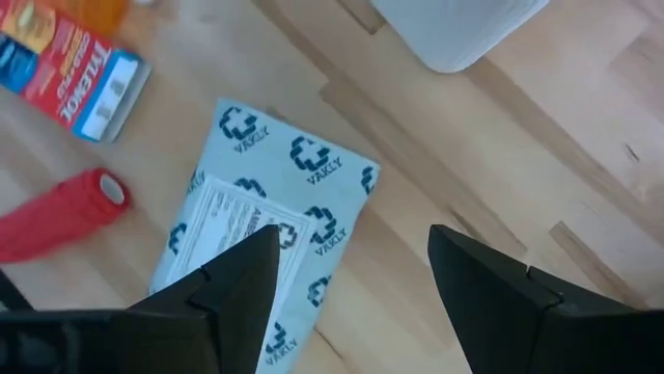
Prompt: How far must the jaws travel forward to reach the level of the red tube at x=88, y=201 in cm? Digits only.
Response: 13.2

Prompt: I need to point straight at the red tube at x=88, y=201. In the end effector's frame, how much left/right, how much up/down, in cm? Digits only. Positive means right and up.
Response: -18.9, -4.1

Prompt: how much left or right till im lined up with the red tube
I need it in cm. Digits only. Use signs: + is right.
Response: -18.9

